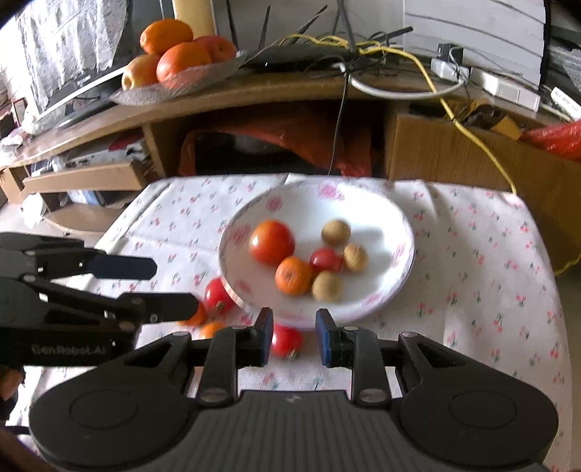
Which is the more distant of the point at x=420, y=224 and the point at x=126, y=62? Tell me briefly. The point at x=126, y=62 sits farther back.
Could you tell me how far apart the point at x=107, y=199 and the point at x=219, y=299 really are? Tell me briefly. 67.5 cm or so.
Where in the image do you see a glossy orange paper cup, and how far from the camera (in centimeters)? I can't answer that: there isn't a glossy orange paper cup in the photo.
